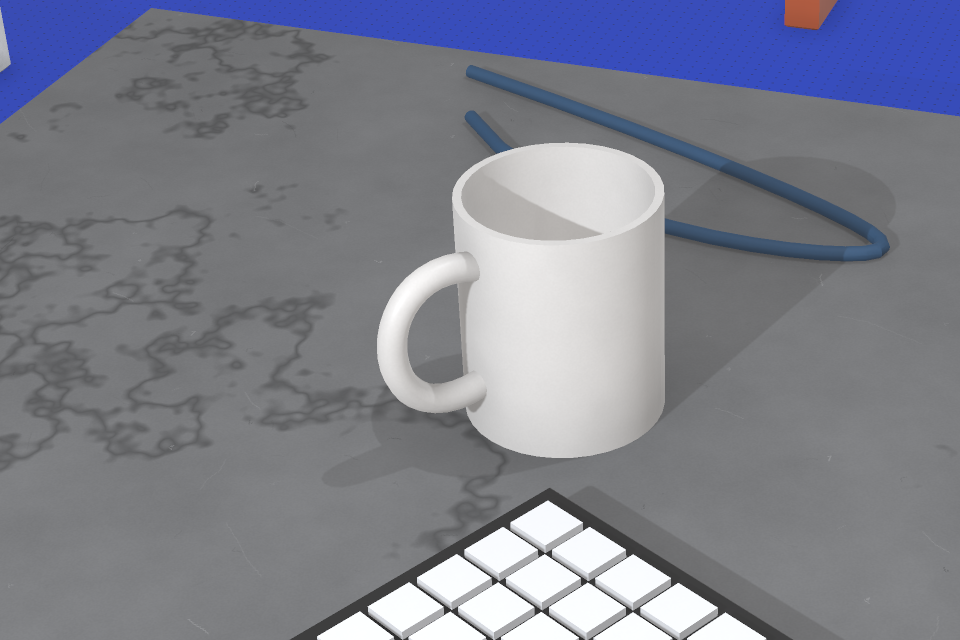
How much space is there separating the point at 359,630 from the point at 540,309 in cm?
12.7

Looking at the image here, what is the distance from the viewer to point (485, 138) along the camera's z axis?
894 millimetres

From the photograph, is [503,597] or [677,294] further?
[677,294]

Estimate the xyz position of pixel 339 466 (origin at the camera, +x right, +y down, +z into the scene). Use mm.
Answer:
(-48, 50, 704)

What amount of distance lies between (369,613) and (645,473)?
0.122m

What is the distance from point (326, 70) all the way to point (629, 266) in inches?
13.30

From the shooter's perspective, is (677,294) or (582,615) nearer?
(582,615)

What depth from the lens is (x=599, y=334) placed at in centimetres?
67.7

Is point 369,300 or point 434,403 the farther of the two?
point 369,300

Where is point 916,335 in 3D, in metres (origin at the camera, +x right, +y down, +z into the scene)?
(0.159, 0.006, 0.754)

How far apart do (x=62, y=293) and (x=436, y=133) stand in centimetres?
18.9

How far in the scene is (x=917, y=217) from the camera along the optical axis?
82.6 cm

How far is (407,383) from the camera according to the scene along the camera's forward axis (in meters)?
0.680

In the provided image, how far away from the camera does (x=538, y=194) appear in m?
0.723

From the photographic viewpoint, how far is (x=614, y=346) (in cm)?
68.2

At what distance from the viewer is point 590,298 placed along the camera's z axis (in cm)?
66.9

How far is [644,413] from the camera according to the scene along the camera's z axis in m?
0.706

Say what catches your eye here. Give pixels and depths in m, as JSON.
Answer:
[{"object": "mug", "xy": [547, 302], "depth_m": 0.668}]
